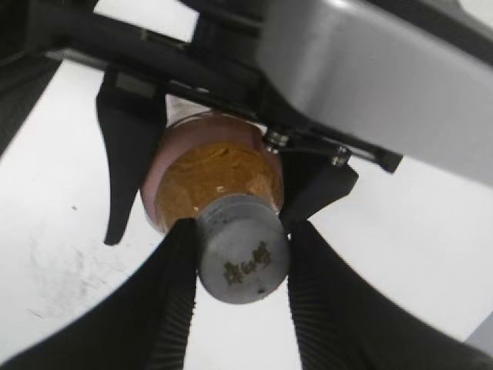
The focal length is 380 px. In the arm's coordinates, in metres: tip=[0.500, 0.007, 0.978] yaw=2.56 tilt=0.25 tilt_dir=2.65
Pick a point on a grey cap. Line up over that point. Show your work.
Grey cap: pixel (243, 265)
Where the gripper would land: (245, 250)
Gap right in the image ≈ -0.004 m
Gap up in the image ≈ 0.004 m
Image right, in the arm's axes = (cos(yaw), sin(yaw)) = (cos(2.56), sin(2.56)) = (-0.836, 0.549)
Image up, in the arm's axes = (-sin(yaw), cos(yaw)) = (-0.549, -0.836)
Move = gap right × image right + gap up × image up = -0.004 × (-0.836, 0.549) + 0.004 × (-0.549, -0.836) = (0.001, -0.006) m
Target = tip + move = (0.500, 0.007) + (0.001, -0.006) = (0.501, 0.001) m
Distance to move = √(0.001² + (-0.006)²) = 0.006 m
Lined up before moving (within 0.02 m)? 0.006 < 0.02, so yes
